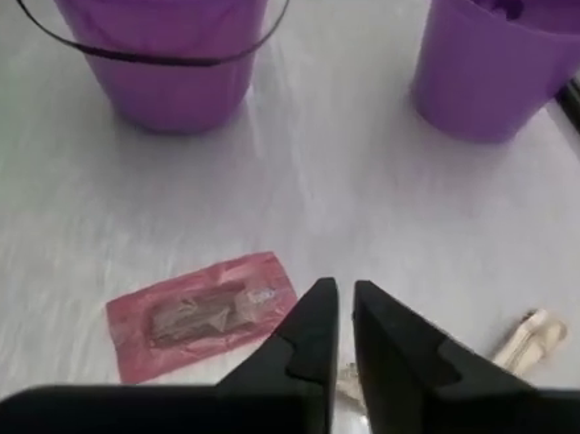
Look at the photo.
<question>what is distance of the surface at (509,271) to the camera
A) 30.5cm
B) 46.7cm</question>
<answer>A</answer>
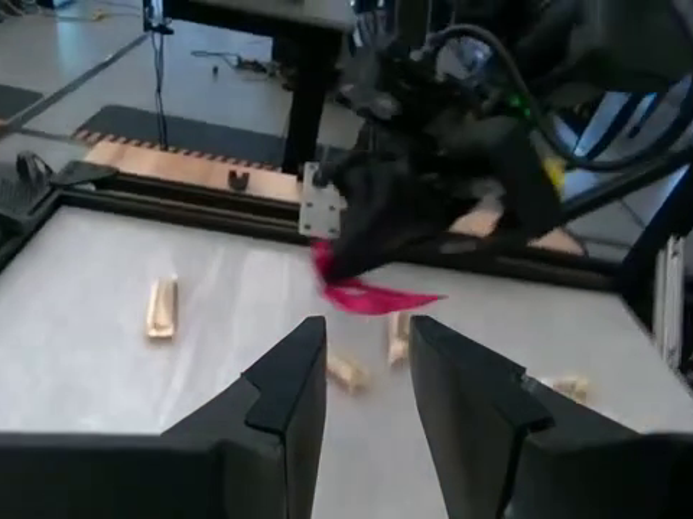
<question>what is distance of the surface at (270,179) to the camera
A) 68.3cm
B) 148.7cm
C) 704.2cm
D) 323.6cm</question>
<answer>A</answer>
